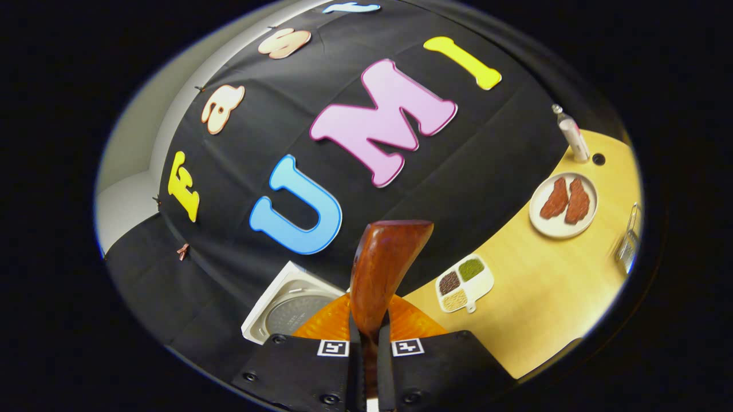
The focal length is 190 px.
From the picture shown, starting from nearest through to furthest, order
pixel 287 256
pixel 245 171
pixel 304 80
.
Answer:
1. pixel 304 80
2. pixel 245 171
3. pixel 287 256

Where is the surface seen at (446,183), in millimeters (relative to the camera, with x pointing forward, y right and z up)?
(505, 233, 90)

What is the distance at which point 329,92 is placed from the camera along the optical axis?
0.423 m

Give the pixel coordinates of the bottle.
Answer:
(571, 134)

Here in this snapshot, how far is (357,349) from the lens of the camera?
0.063m

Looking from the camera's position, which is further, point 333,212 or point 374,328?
point 333,212

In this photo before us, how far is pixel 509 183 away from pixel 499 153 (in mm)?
122

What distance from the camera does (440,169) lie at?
19.35 inches

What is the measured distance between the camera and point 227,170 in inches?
20.08

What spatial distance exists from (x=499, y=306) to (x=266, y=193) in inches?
29.29

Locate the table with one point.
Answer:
(544, 303)

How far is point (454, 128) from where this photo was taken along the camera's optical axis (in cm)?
44.5

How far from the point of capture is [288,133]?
46.9cm

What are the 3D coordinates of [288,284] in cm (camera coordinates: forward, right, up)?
(25.9, -12.9, -13.6)

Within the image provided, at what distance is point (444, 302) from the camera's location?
1.366 ft

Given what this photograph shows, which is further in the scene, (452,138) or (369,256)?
(452,138)

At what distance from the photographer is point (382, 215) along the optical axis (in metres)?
0.550

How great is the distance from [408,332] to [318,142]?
52.8cm

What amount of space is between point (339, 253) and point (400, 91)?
2.016 feet

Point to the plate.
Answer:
(563, 206)
